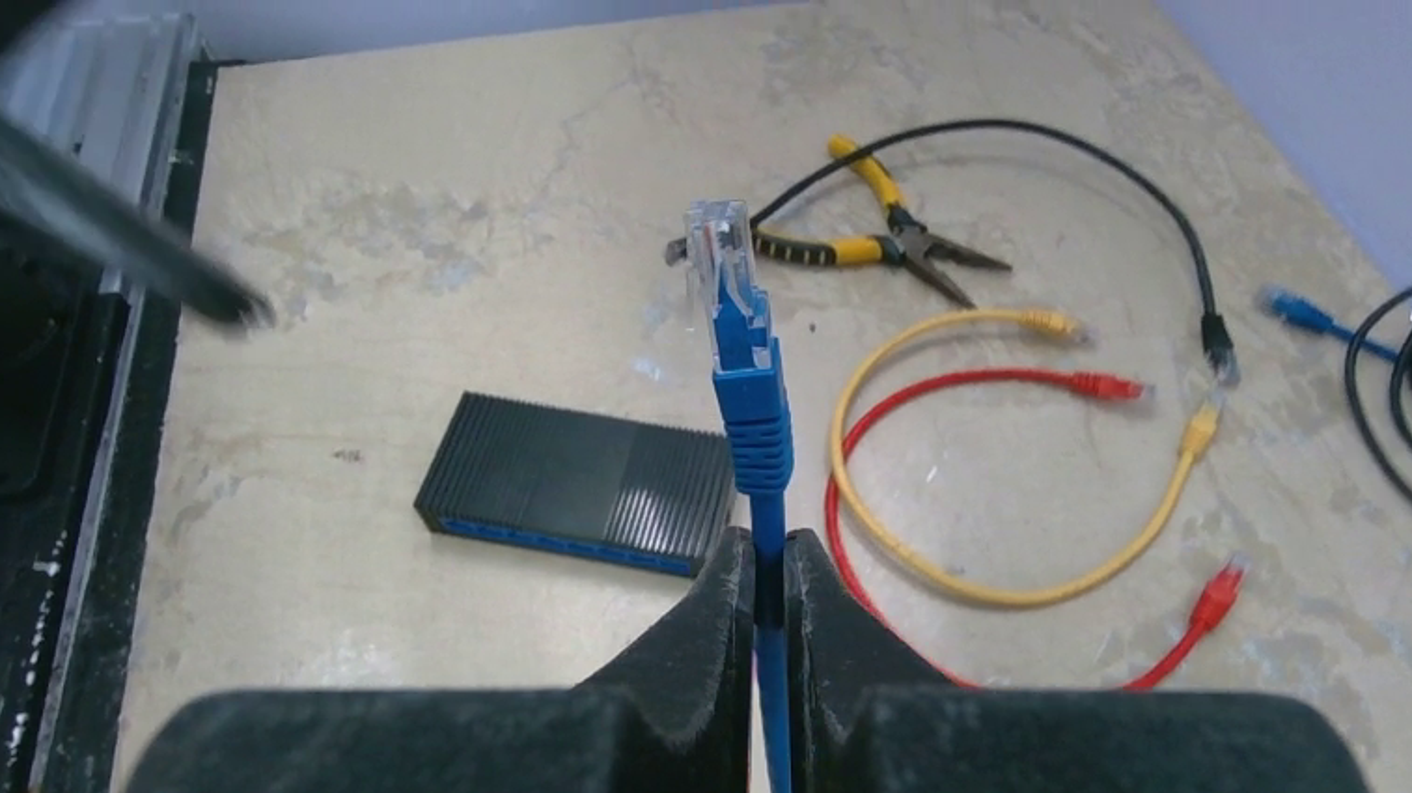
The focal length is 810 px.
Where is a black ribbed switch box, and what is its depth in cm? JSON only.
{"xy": [558, 480], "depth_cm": 37.5}
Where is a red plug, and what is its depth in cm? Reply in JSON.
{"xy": [1103, 387], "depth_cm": 43.0}
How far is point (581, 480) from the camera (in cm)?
37.5
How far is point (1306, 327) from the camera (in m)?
0.470
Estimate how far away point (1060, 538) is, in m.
0.396
